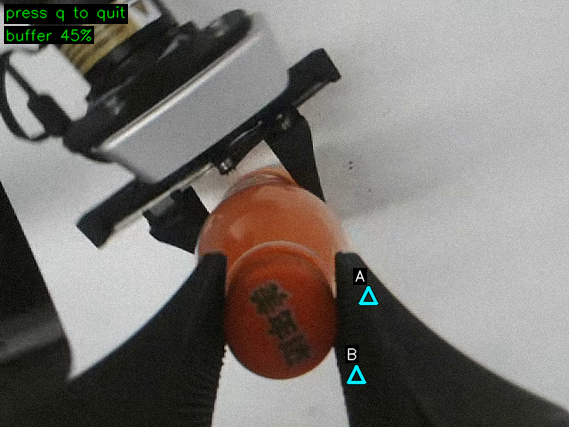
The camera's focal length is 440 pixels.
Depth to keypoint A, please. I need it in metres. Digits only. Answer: 0.093
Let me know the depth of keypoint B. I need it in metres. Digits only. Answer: 0.091
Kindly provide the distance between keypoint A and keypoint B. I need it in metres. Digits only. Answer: 0.016
